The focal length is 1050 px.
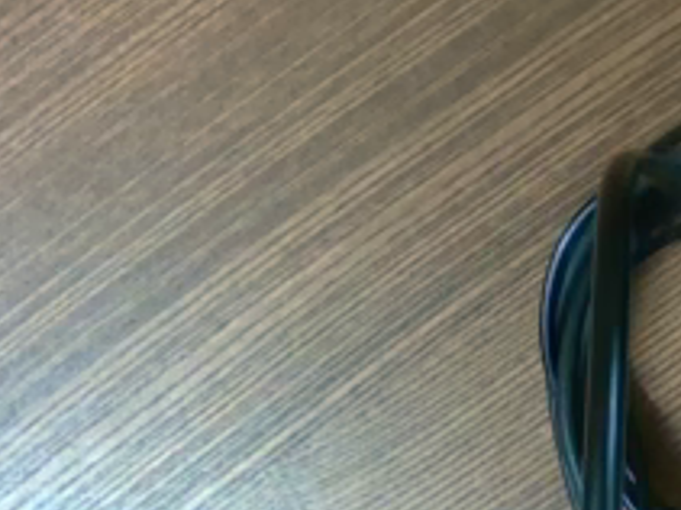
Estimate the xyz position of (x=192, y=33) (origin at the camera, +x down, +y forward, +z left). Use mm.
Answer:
(-58, 294, 36)

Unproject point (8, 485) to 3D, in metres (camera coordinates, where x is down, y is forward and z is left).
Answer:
(0.060, 0.295, 0.083)

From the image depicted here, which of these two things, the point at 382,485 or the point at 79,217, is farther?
the point at 79,217

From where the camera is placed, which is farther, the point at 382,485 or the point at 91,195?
the point at 91,195

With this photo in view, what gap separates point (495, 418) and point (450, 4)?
0.349 ft

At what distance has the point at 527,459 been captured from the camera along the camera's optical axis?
255 millimetres

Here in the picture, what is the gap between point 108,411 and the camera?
0.29m

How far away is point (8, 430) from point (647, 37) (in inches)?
7.62

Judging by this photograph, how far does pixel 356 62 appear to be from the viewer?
0.28 meters

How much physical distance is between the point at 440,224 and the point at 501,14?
56 millimetres

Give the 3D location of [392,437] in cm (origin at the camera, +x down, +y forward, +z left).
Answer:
(4.6, 26.6, -1.3)

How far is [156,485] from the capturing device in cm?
28.3

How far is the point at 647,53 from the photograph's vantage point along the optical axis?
25.8cm

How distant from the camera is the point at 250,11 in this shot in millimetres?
290

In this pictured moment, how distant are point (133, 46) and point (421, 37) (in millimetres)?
77

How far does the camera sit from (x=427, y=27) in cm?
27.6

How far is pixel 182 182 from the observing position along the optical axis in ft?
0.95

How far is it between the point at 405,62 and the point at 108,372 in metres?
0.11

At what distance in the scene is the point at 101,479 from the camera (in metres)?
0.29

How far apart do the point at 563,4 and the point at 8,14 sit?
0.487 feet
